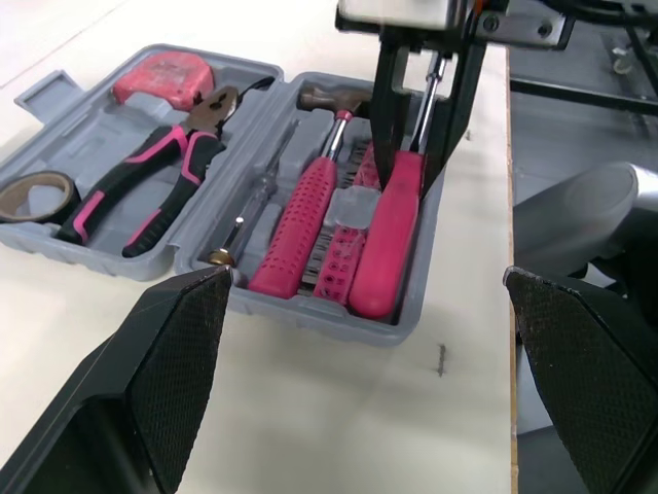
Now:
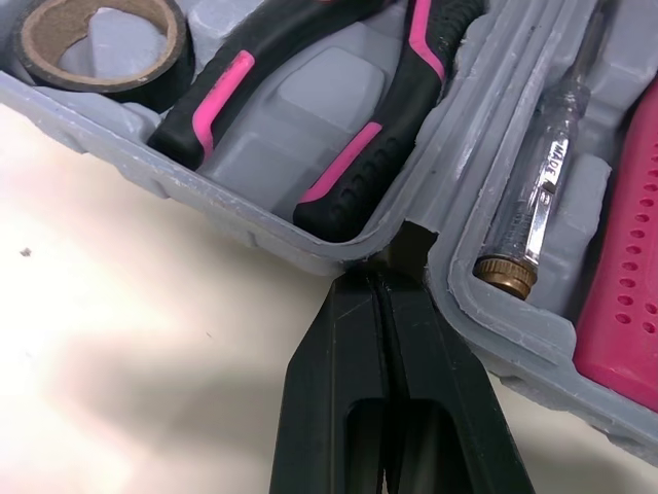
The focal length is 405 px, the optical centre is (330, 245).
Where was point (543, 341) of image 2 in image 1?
[342, 327]
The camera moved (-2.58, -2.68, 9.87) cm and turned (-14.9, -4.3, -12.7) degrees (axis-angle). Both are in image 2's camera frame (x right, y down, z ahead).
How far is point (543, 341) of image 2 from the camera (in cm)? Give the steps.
Same point in image 1: (342, 327)
Lens distortion: small
Corrected for the turn = (342, 327) rotated by (14.9, 4.3, 12.7) degrees = (365, 225)
Disparity in x = 365 − 543 = -178 px
Pixels from centre = 365 − 330 = 35 px
Depth = (focal length × move right − pixels from centre × move ahead) ÷ disparity = (405 × (-2.58) − 35 × 9.87) ÷ (-178) = (-1044.9 − 345.45) ÷ (-178) = -1390.35 ÷ (-178) = 7.8 cm
